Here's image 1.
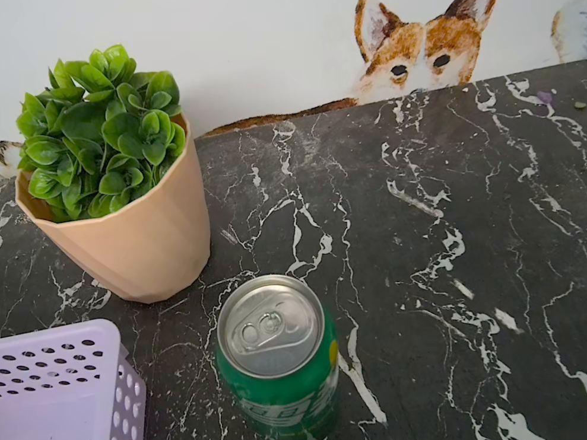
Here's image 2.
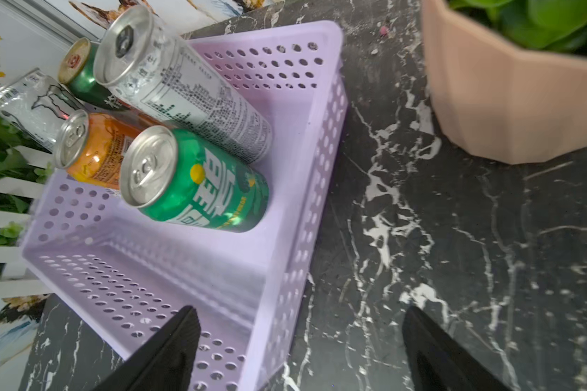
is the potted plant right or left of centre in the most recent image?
Right
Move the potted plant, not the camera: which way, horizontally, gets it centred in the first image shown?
Right
